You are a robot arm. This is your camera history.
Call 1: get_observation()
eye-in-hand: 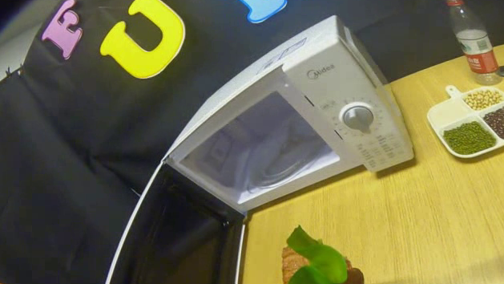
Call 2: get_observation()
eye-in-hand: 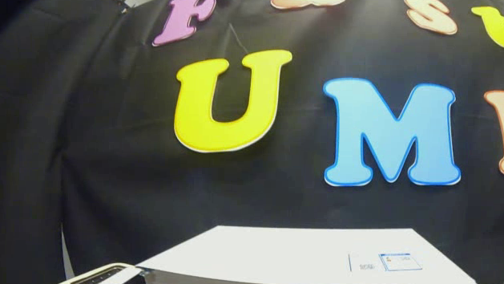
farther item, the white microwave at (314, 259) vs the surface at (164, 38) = the surface at (164, 38)
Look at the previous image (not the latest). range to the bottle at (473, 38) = 293 mm
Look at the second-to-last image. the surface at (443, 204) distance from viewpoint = 253 mm
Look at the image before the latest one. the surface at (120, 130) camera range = 926 mm
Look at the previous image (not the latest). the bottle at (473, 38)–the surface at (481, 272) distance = 421 mm
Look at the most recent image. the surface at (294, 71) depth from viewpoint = 664 mm
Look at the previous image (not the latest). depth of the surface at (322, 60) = 287 mm
